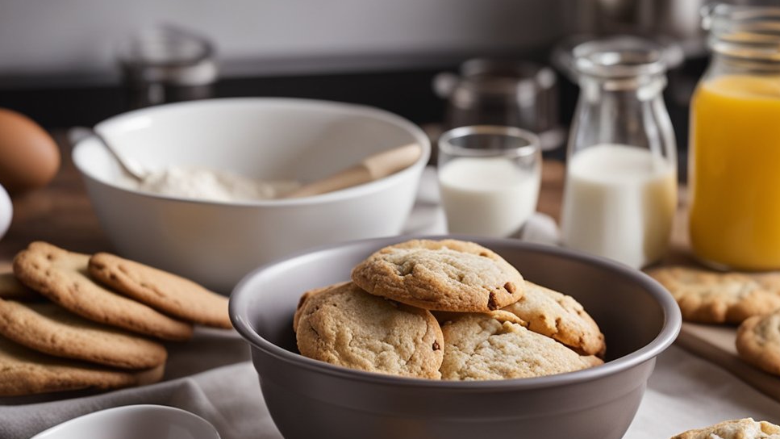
From this vantage point, how far off is the milk carafe (mm)?

1004

From this vantage point, how far off is the gray mixing bowl seen at x=457, y=415 (mm)?

700

From this vantage point, how far off is the clear glass jar seen at x=766, y=136 (mm)?

965

From this vantage point, how far off is point x=238, y=216 (mm)?

910

